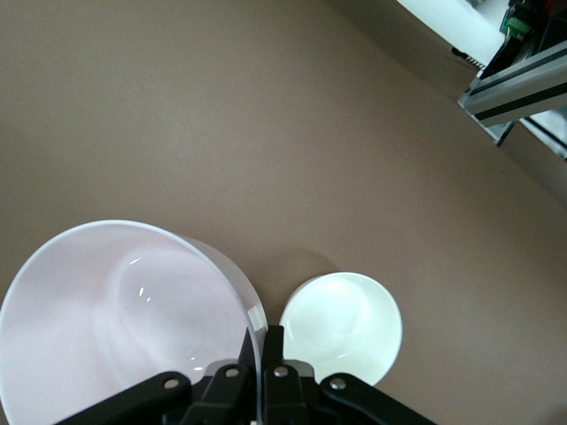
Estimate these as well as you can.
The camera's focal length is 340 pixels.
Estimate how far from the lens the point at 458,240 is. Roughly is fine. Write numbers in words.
thirty-nine centimetres
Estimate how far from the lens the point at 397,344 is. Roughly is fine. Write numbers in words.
thirty-two centimetres
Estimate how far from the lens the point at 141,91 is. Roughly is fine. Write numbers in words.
thirty-two centimetres
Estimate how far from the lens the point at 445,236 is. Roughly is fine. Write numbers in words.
thirty-eight centimetres
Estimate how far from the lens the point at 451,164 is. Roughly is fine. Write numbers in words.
thirty-eight centimetres
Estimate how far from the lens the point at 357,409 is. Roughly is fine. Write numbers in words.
ten centimetres
